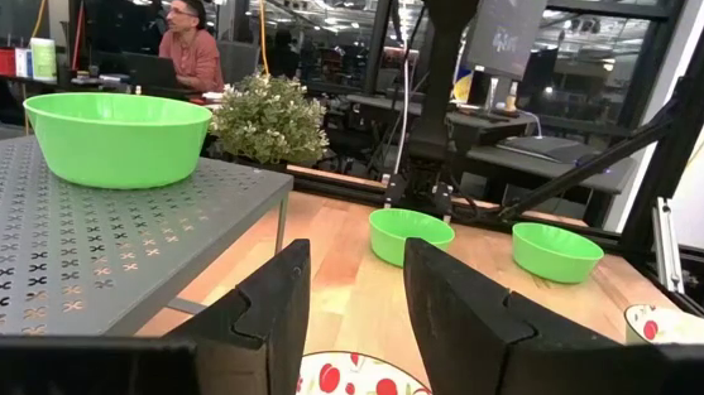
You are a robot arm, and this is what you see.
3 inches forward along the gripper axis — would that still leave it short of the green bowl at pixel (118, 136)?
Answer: Yep.
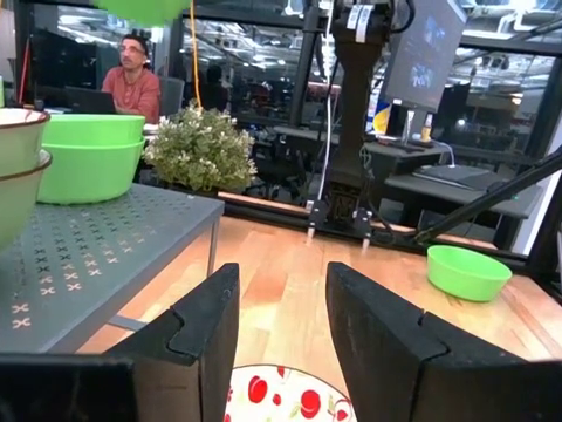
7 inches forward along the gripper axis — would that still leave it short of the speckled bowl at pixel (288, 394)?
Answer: Nope.
